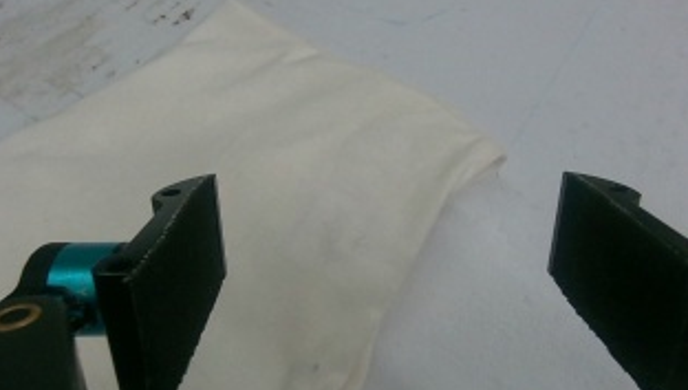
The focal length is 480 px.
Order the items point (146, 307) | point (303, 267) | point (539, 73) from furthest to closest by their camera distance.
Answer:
1. point (539, 73)
2. point (303, 267)
3. point (146, 307)

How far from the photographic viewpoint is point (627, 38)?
26.8 cm

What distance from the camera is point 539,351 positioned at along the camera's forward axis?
0.571 ft

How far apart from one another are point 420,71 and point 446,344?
14.1 centimetres

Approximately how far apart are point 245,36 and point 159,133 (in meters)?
0.07

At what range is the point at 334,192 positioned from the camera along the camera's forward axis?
0.21m

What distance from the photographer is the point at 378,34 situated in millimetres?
266

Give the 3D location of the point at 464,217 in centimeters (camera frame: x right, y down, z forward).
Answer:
(5.1, 0.9, 20.5)

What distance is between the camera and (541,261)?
0.19m

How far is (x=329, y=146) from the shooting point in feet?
0.73

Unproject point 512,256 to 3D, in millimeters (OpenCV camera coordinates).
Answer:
(69, 25, 195)

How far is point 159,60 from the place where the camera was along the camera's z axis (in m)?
0.25

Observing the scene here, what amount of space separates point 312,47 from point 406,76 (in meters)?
0.05

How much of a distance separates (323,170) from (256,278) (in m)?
0.06

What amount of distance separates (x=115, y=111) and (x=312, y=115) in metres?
0.10

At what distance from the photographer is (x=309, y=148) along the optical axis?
0.22m

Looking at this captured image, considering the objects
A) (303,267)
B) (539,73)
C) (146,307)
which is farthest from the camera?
(539,73)

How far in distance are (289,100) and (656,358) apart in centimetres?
19.1

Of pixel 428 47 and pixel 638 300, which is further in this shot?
pixel 428 47

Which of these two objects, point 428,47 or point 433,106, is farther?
point 428,47

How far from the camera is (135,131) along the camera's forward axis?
0.735 ft

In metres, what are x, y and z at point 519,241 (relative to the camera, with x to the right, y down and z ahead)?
(0.073, 0.019, 0.199)

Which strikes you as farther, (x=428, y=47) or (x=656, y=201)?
(x=428, y=47)
